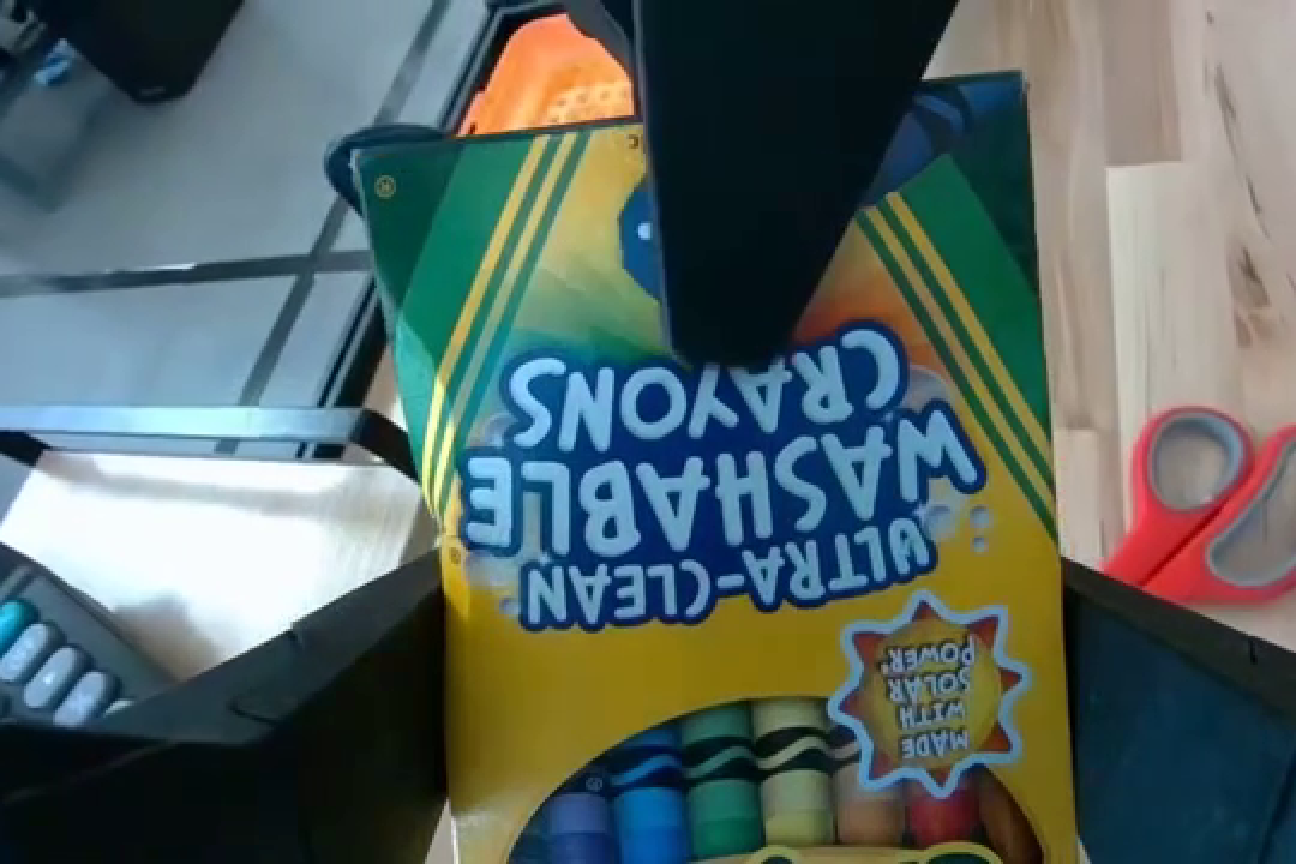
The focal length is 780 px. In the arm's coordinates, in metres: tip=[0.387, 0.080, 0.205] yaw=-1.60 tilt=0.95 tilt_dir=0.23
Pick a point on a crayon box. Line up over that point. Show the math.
Crayon box: pixel (740, 502)
Spot straight below the gripper: (758, 575)
Offset right in the image ≈ 0.006 m (as if seen from straight overhead; perspective puts the point's pixel left of the landing spot)
Offset up in the image ≈ -0.005 m (as if seen from straight overhead; perspective puts the point's pixel above the landing spot)
Image right, in the arm's axes = (cos(yaw), sin(yaw)) = (cos(-1.60), sin(-1.60)) = (-0.029, -1.000)
Image up, in the arm's axes = (-sin(yaw), cos(yaw)) = (1.000, -0.029)
Move = offset right * image right + offset up * image up = 0.006 * (-0.029, -1.000) + (-0.005) * (1.000, -0.029) = (-0.005, -0.006) m
Target = tip + move = (0.387, 0.080) + (-0.005, -0.006) = (0.382, 0.074) m
Length of the move = sqrt((-0.005)^2 + (-0.006)^2) = 0.008 m
Lined up before the move (within 0.02 m)? 0.008 < 0.02, so yes
